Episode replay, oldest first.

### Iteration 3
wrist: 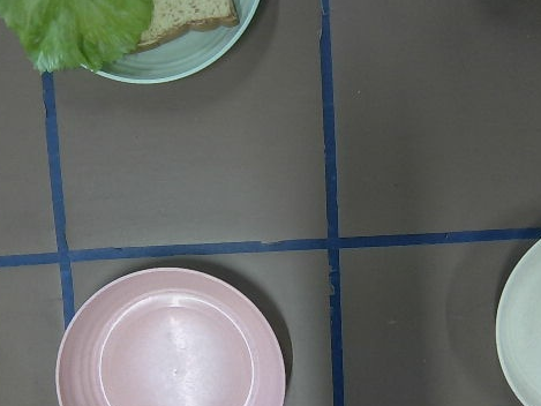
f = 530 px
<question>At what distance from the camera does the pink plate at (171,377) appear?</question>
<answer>49.0 cm</answer>
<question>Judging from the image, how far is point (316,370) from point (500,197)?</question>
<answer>22.8 cm</answer>

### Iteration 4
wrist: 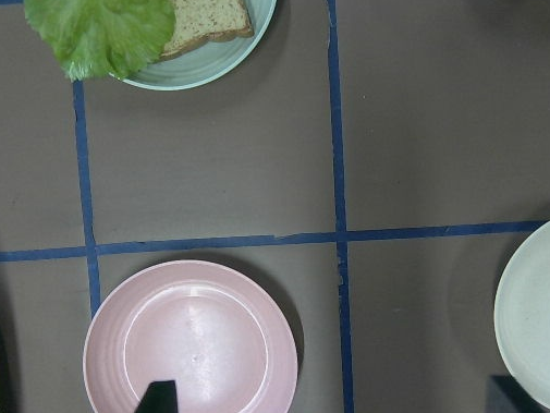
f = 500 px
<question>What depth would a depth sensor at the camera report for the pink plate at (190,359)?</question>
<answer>50.1 cm</answer>
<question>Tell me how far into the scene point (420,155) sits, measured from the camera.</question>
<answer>48.1 cm</answer>
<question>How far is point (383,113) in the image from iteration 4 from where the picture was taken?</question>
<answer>48.0 cm</answer>
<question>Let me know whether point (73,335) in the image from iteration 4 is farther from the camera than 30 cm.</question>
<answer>yes</answer>
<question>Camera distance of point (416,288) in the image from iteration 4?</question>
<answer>48.9 cm</answer>
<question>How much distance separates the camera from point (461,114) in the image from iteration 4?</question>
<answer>47.7 cm</answer>
